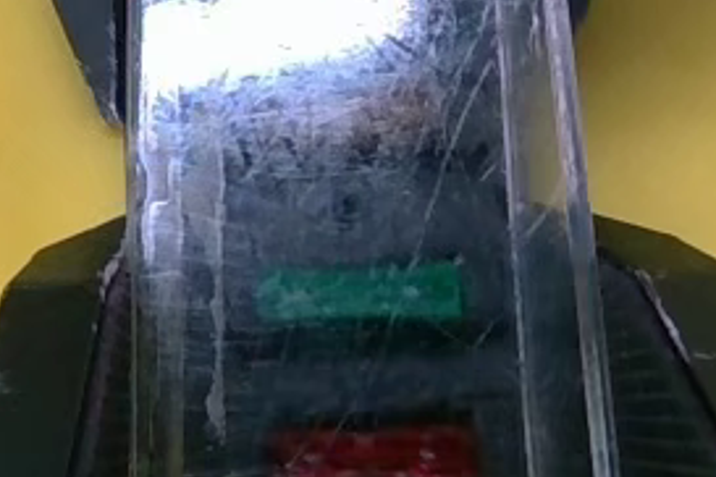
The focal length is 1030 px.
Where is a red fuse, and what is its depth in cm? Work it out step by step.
Position in the image: (318, 459)
Endpoints: (271, 458), (478, 454)
Size in pixels = √((478 - 271)² + (458 - 454)²) = 207 px
Physical size ≈ 1.8 cm
Distance from the camera = focal length · physical size / size in pixels = 1030 · 1.8 / 207 = 9.0 cm
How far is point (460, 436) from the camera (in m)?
0.088
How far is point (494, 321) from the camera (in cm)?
9.0
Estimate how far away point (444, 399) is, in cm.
8.8
